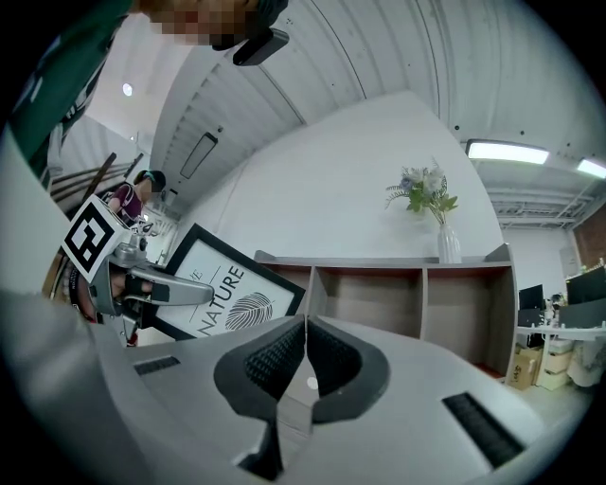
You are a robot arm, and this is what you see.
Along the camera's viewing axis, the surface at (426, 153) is twenty inches out.
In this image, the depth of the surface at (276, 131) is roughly sixty-two inches.
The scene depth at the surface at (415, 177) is thirteen inches.
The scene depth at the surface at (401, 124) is twenty-five inches.
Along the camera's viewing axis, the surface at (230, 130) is sixty-two inches out.
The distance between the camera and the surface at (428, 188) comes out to thirteen inches.
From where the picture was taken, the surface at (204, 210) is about seventy-five inches away.
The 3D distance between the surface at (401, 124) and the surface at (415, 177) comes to twenty-seven inches.
